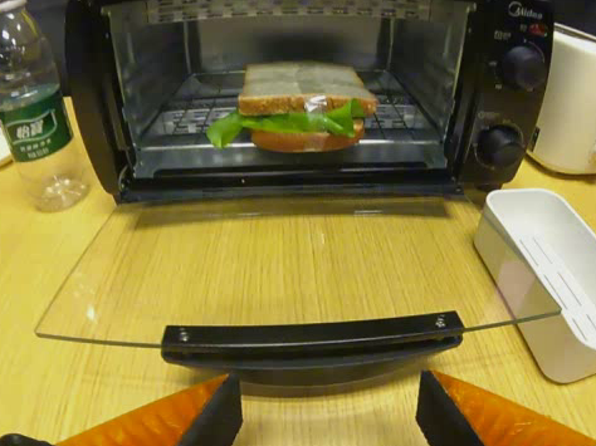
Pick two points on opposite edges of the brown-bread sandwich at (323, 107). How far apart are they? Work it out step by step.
True size ≈ 9.8 cm
Edges: (238, 107), (375, 107)
Size in the image = 375 − 238 = 137 px
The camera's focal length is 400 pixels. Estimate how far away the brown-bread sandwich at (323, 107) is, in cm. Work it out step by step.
Distance = focal length × true size / size in the image = 400 × 9.8 / 137 = 28.6 cm
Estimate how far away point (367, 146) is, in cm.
30.0
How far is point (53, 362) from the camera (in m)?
0.174
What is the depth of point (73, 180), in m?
0.292
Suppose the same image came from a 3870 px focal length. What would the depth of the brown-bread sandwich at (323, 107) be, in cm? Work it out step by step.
Distance = focal length × true size / size in the image = 3870 × 9.8 / 137 = 276.8 cm
